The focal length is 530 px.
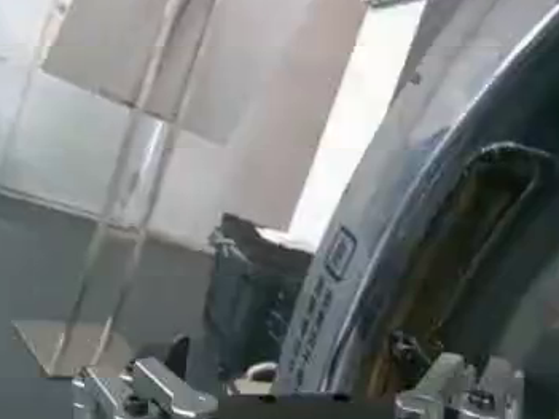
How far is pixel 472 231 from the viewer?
0.223 m

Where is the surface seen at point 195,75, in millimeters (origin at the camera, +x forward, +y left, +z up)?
(1322, 212, 333)

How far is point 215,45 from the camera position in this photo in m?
1.327

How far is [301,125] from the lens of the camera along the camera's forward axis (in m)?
3.027

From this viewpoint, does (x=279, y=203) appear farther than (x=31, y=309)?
Yes

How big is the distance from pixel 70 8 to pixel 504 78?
115.8cm

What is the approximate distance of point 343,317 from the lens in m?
0.232

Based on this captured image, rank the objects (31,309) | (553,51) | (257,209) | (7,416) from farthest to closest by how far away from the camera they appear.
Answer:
(257,209), (31,309), (7,416), (553,51)

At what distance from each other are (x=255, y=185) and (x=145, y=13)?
1.861 m

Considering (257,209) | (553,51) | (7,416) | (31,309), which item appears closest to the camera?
(553,51)

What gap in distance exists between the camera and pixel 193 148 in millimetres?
2915

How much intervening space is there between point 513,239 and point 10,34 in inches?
118.17

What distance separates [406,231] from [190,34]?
117.8 cm

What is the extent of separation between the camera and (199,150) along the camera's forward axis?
2925mm

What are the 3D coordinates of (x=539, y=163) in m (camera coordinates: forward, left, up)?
(0.210, -0.102, 0.018)

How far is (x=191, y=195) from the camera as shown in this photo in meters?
2.965

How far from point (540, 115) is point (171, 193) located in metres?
2.823

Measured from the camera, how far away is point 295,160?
3066 millimetres

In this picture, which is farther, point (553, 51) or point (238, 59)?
point (238, 59)

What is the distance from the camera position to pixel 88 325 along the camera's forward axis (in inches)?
61.15

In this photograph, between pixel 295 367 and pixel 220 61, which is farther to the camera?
pixel 220 61

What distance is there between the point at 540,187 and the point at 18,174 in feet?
9.926

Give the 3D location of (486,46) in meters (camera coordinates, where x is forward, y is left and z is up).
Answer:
(0.206, -0.080, 0.062)
